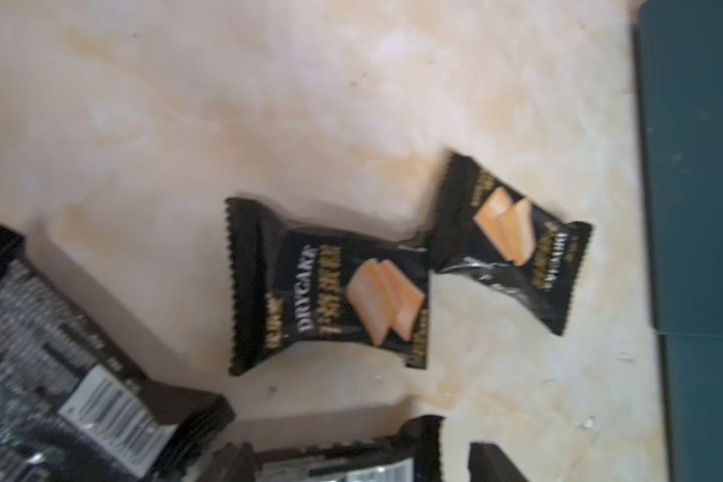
[request] Sweeping a ruler's edge top-to-bottom across the picture, which object does it meet first, the cookies at 326,286 or the barcode-up packets at 10,384?
[reply] the cookies
[request] Does nudging the barcode-up packets at 10,384 toward the left edge of the picture mean closing in on the cookies at 326,286 sideways?
[reply] no
[request] Listing the barcode-up packets at 10,384 and the cookies at 326,286 by position from left to right, someone accidentally reversed the order. Which ended up first, the cookies at 326,286 or the barcode-up packets at 10,384?
[reply] the cookies
